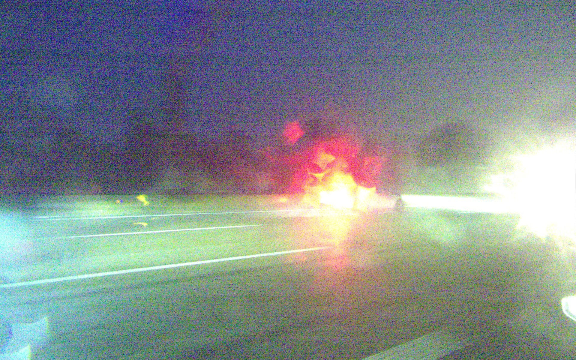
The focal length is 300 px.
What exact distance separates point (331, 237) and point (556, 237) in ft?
21.8

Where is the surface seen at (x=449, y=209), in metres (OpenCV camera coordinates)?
(8.65, 1.43, 16.00)

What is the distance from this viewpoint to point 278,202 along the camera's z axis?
15.9m

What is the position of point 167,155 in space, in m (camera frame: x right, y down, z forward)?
(-5.99, -1.24, 14.48)

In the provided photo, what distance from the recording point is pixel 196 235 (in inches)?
302

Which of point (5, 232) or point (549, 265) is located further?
point (5, 232)

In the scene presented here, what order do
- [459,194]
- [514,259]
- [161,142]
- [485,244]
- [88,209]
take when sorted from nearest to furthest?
[514,259], [485,244], [88,209], [161,142], [459,194]

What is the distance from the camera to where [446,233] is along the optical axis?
8723mm

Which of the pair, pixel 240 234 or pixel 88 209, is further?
pixel 88 209

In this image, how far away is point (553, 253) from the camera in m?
6.59

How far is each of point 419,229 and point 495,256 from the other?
3.21 m

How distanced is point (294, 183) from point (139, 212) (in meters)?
6.73

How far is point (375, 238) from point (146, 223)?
689cm

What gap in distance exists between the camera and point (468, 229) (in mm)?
9654

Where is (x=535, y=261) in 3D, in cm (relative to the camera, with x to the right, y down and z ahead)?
(481, 149, 580)

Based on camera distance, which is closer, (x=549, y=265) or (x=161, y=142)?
(x=549, y=265)

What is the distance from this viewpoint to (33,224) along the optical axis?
8752 mm

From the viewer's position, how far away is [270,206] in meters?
15.4

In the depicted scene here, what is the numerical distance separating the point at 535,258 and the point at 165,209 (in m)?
12.5

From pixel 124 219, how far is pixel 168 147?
17.1ft

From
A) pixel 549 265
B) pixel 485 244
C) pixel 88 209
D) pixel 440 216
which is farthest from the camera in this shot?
pixel 440 216

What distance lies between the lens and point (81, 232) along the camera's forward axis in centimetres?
766

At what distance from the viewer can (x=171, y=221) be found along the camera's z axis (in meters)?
9.97
